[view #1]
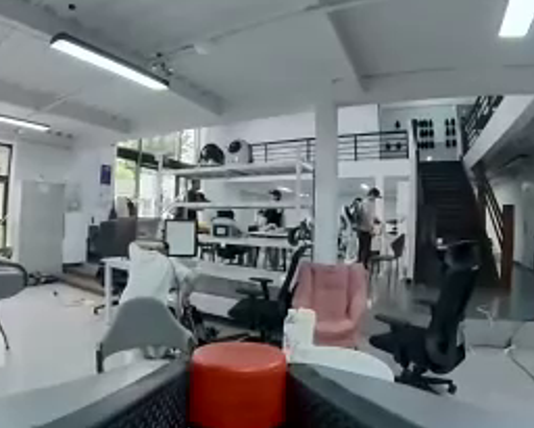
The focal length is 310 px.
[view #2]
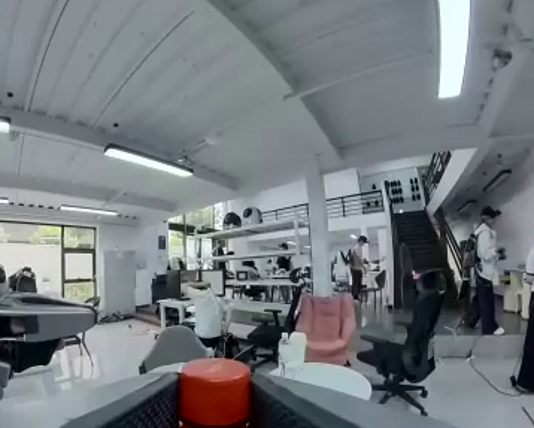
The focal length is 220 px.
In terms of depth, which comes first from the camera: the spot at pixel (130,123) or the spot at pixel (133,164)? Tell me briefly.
The spot at pixel (130,123) is nearer.
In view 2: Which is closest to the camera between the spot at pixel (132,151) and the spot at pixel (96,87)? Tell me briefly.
The nearer one is the spot at pixel (96,87).
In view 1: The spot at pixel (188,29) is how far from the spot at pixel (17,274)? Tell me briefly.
It's about 9.4 ft.
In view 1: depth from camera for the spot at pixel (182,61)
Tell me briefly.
About 10.1 ft.
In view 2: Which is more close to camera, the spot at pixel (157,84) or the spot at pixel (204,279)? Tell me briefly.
The spot at pixel (157,84), it seems.
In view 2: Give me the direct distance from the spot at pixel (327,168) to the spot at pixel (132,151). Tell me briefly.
About 8.8 ft, straight-line.
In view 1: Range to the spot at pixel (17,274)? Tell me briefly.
It's 0.7 ft away.
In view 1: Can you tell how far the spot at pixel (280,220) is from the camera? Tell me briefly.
Somewhere near 18.7 ft.
